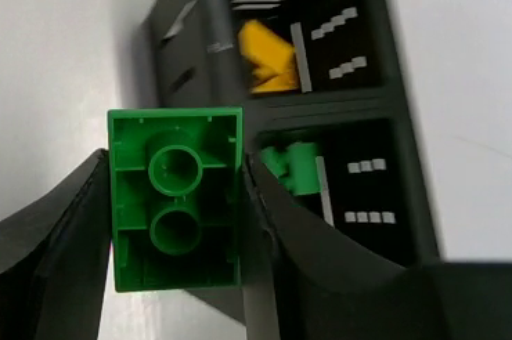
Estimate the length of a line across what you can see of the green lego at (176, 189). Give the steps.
Actual size ~ 4.7 cm
Edges: (174, 109), (180, 287)
Apparent size = sqrt((180 - 174)**2 + (287 - 109)**2) = 178 px
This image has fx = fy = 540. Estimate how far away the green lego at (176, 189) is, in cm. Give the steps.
Depth = focal length * actual size / apparent size = 540 * 4.7 / 178 = 14.3 cm
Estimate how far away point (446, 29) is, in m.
0.46
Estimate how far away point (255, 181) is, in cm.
12.1
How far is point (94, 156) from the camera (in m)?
0.14
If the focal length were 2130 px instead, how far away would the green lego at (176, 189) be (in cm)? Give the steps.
Depth = focal length * actual size / apparent size = 2130 * 4.7 / 178 = 56.2 cm
